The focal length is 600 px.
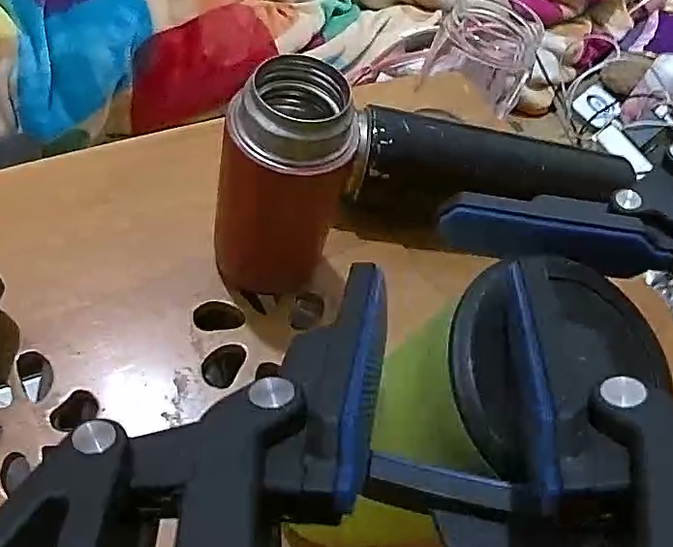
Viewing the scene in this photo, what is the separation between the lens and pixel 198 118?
556mm

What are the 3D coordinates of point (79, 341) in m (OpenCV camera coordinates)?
(-0.134, 0.041, 0.292)

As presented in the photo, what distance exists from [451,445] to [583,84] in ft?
2.946

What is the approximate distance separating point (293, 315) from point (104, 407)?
0.382 feet

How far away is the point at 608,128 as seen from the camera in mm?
738

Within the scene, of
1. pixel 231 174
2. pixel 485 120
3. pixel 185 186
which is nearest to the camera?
pixel 231 174

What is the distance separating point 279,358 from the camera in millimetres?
315

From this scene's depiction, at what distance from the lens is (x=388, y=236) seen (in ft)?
1.228

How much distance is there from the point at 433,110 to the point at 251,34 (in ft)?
0.758

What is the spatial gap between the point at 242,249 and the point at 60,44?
0.316 meters

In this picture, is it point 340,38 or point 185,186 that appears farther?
point 340,38

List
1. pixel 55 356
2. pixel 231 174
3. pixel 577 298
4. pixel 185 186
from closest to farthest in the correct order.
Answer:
pixel 577 298
pixel 231 174
pixel 55 356
pixel 185 186

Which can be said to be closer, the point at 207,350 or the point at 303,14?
the point at 207,350

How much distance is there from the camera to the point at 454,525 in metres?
0.105

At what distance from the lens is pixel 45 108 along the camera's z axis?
469 millimetres

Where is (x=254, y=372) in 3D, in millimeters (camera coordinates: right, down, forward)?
(-43, 52, 306)

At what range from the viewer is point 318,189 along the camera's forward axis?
25.7 cm

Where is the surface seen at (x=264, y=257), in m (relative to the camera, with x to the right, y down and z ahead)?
(-0.036, -0.007, 0.298)

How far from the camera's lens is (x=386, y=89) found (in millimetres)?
452

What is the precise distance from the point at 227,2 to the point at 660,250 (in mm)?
533

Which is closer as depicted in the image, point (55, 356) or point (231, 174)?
point (231, 174)

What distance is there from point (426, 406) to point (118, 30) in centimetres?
48.7

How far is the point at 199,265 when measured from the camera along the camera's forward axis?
13.12 inches
